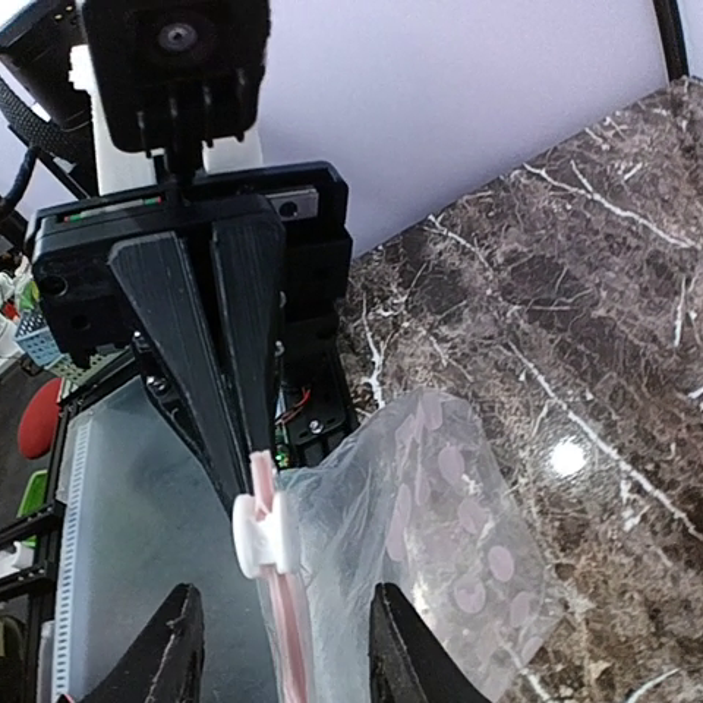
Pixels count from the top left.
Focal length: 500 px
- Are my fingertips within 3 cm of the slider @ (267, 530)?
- Yes.
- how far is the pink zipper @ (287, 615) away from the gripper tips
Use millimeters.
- About 2 mm.
